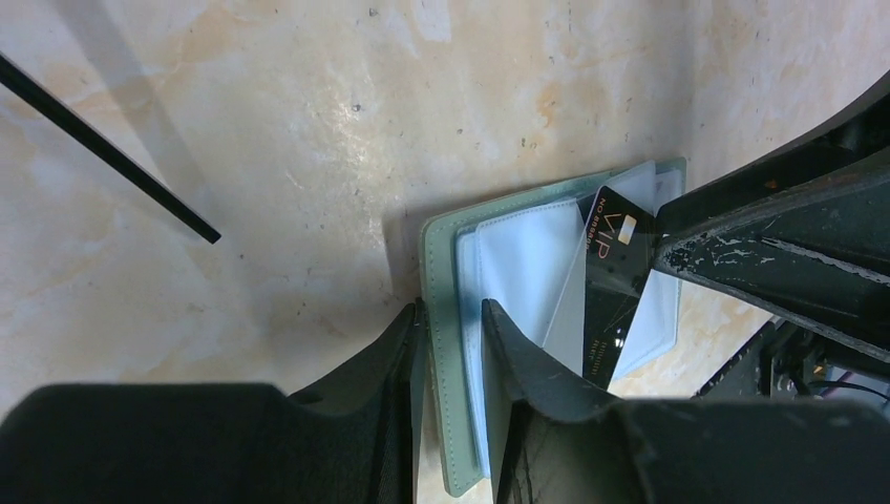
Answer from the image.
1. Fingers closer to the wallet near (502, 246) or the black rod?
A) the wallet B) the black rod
A)
